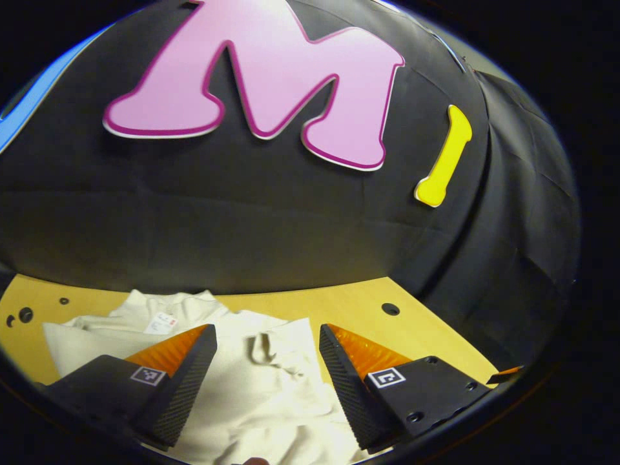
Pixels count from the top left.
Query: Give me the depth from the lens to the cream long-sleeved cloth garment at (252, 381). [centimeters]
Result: The camera depth at the cream long-sleeved cloth garment at (252, 381) is 20.7 cm.
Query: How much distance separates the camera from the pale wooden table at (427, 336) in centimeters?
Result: Along the camera's viewing axis, the pale wooden table at (427, 336) is 37.9 cm out.
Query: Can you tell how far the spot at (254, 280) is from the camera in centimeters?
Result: In camera coordinates, the spot at (254, 280) has a depth of 35.2 cm.
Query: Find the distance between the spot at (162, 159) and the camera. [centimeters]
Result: The photo places the spot at (162, 159) at a depth of 15.6 cm.
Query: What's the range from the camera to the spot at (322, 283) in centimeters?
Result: Measured from the camera, the spot at (322, 283) is 45.7 cm away.
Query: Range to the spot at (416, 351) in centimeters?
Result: The spot at (416, 351) sits 32.7 cm from the camera.
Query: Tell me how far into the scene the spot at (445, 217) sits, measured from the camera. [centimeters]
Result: The distance between the lens and the spot at (445, 217) is 49.6 cm.
